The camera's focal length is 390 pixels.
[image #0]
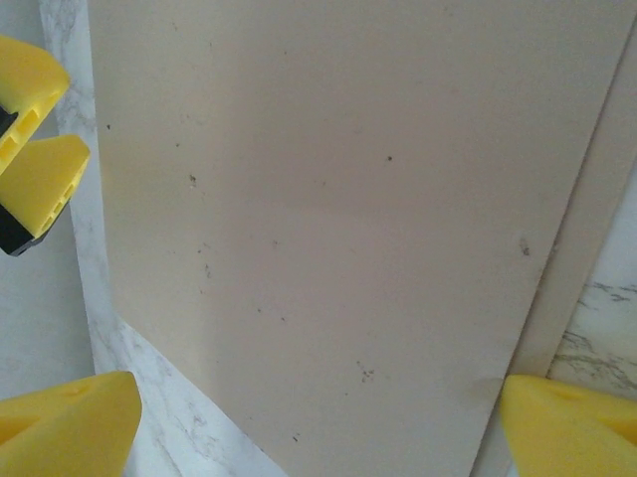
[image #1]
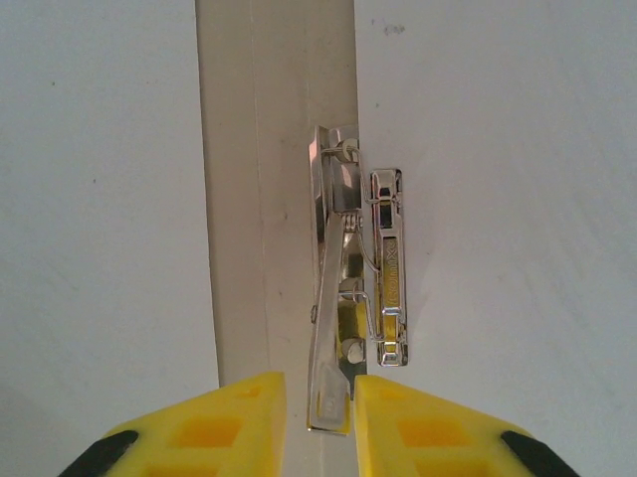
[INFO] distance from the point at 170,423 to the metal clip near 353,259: 85 millimetres.
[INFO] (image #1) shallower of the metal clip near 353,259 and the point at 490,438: The point at 490,438.
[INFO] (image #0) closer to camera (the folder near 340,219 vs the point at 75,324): The folder near 340,219.
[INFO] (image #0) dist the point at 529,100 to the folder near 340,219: 59 millimetres.
